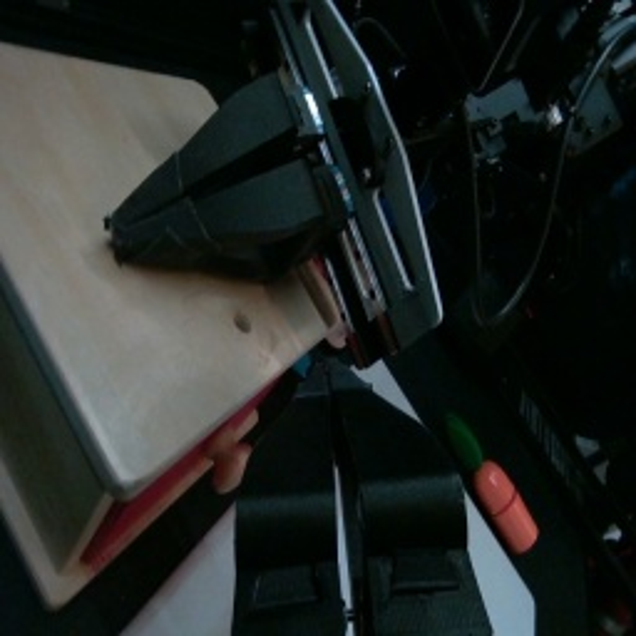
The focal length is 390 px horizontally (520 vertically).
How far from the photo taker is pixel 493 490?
1.260 feet

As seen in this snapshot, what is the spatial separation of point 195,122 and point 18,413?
13.1 centimetres

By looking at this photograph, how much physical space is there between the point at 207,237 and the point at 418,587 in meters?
0.112

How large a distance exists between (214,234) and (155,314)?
0.031 meters

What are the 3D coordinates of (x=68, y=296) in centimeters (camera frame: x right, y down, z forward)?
(-8.2, -0.6, 12.4)

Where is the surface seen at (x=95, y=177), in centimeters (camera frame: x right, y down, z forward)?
(-8.8, -4.3, 15.0)

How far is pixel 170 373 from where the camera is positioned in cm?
13.7

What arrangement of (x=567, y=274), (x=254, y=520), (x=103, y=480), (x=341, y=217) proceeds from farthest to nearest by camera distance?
1. (x=567, y=274)
2. (x=341, y=217)
3. (x=103, y=480)
4. (x=254, y=520)

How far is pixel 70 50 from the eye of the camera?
329 millimetres

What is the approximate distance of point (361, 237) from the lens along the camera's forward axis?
0.171m

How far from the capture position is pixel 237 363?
0.159 metres

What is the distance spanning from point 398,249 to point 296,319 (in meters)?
0.058

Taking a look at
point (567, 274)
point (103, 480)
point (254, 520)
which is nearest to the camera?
point (254, 520)

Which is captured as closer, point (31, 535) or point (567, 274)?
point (31, 535)

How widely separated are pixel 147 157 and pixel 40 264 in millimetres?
66

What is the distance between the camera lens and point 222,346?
0.517ft

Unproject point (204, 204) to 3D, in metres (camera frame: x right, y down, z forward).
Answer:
(-0.043, -0.033, 0.143)

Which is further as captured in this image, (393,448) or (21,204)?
(21,204)

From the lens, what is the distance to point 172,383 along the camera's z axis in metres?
0.136

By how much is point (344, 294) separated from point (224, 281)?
0.180 feet

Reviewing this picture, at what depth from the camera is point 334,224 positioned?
6.42 inches

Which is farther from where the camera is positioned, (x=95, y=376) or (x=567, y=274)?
(x=567, y=274)

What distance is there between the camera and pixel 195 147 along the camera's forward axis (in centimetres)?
14.6
